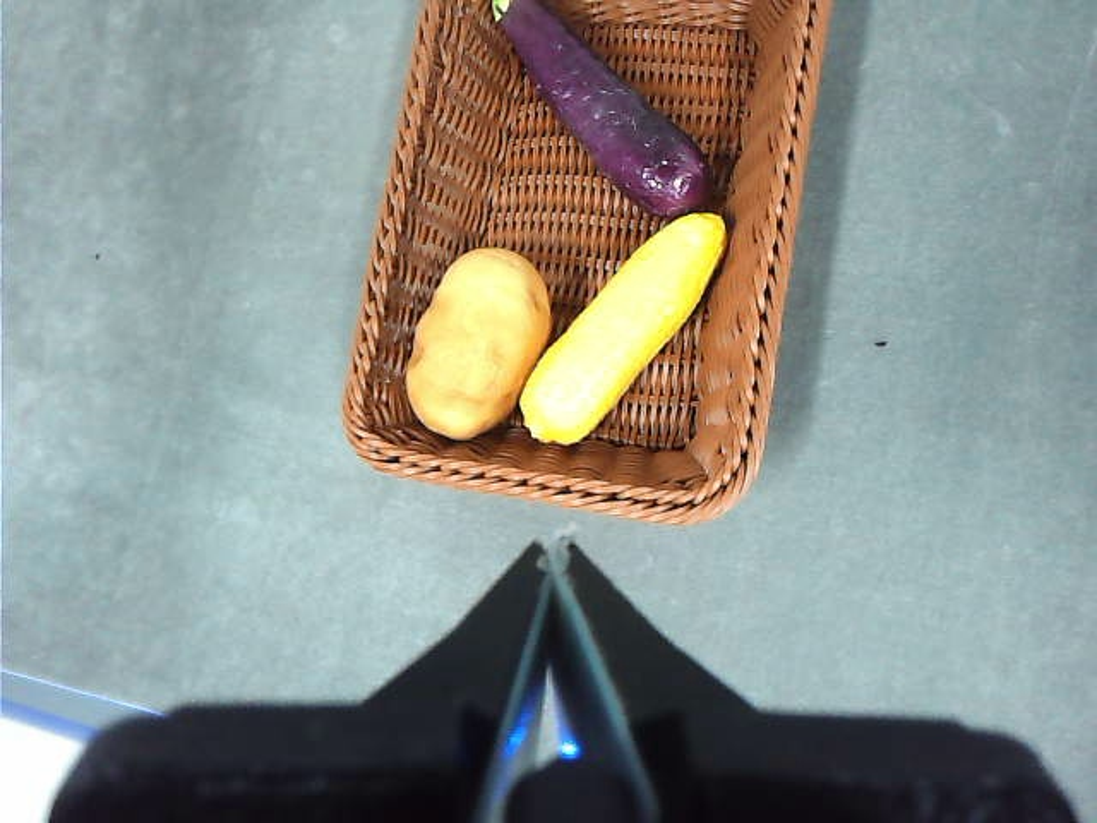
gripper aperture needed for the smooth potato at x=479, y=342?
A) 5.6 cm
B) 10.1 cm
A
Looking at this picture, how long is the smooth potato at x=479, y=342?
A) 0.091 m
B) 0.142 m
A
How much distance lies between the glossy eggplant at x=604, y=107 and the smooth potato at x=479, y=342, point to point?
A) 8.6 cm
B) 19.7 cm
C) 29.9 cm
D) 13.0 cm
D
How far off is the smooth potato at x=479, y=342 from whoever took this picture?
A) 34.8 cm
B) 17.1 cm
A
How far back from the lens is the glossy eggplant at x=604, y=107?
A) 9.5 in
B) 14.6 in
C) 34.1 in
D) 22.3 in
B
